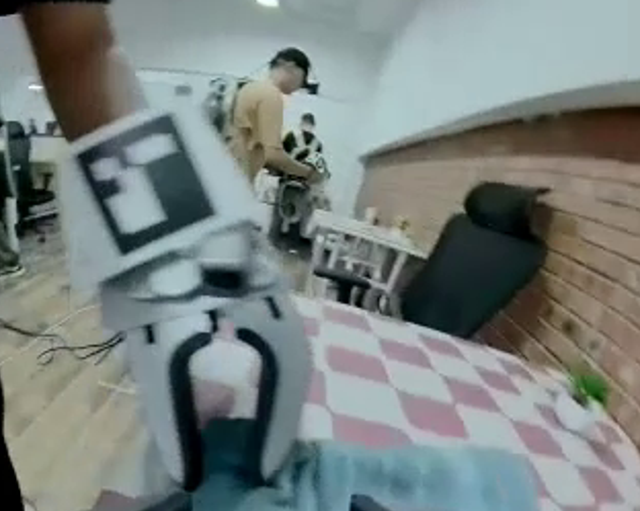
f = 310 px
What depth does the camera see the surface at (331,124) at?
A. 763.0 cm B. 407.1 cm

B

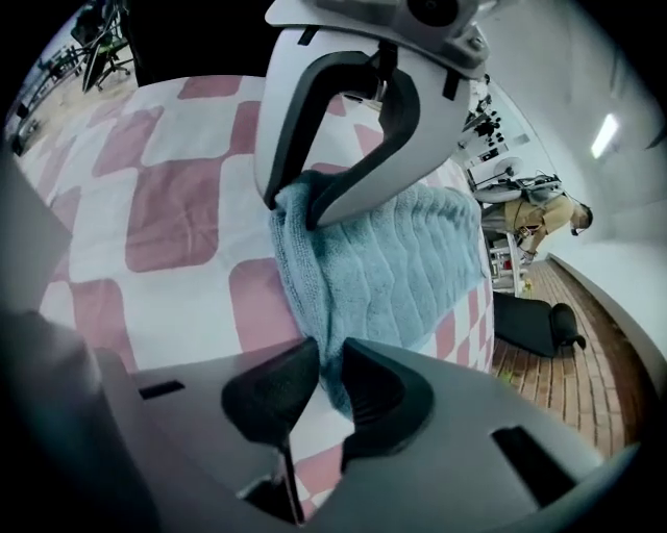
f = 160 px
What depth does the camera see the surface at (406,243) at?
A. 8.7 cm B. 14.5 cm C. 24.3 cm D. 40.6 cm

B

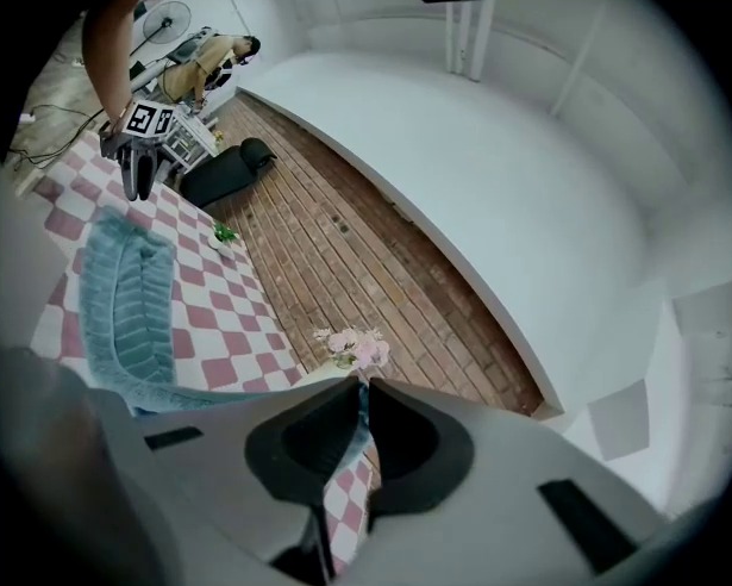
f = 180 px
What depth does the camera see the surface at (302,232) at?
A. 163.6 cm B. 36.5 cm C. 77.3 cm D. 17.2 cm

C

